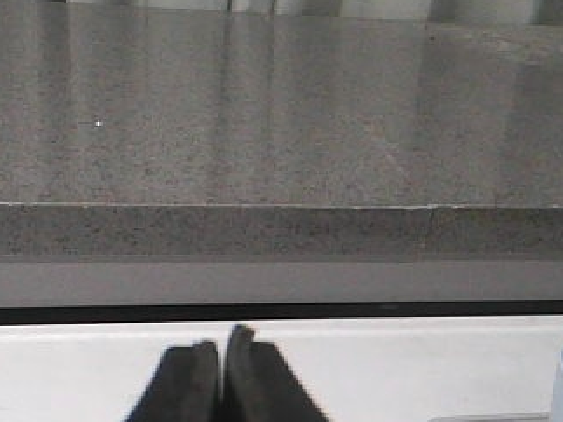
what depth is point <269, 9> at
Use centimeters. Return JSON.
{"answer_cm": 117.6}

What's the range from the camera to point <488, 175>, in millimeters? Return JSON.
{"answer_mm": 687}

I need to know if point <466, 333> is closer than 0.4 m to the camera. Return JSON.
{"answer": false}

